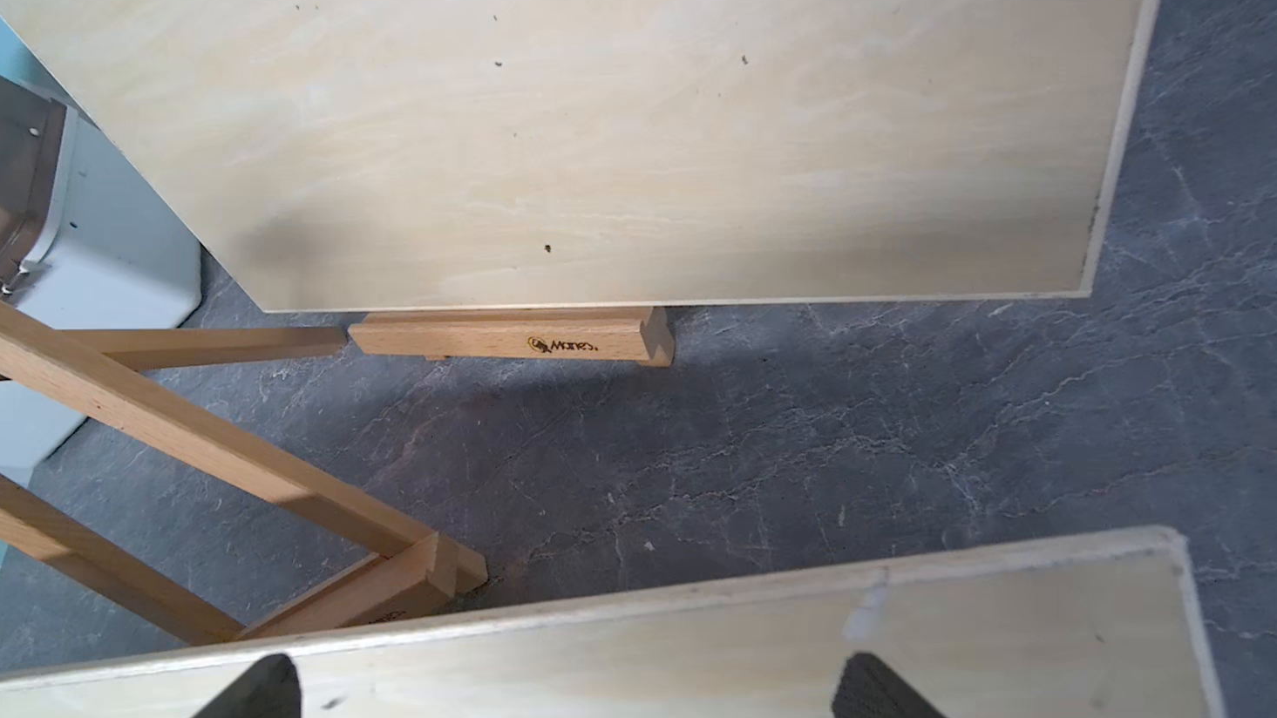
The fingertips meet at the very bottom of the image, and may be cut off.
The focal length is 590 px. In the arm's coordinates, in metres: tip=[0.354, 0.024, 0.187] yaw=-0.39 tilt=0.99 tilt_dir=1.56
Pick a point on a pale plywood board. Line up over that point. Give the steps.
Pale plywood board: at (562, 86)
Spot straight below the gripper: (793, 673)
Gap right in the image: about -0.026 m
Gap up in the image: about 0.179 m
Image right, in the arm's axes = (cos(yaw), sin(yaw)) = (cos(-0.39), sin(-0.39)) = (0.925, -0.380)
Image up, in the arm's axes = (-sin(yaw), cos(yaw)) = (0.380, 0.925)
Move = gap right * image right + gap up * image up = -0.026 * (0.925, -0.380) + 0.179 * (0.380, 0.925) = (0.044, 0.175) m
New position = tip + move = (0.354, 0.024) + (0.044, 0.175) = (0.398, 0.199) m
Distance to move = sqrt(0.044^2 + 0.175^2) = 0.180 m
Lined up already (within 0.02 m)? 0.180 >= 0.02, so no
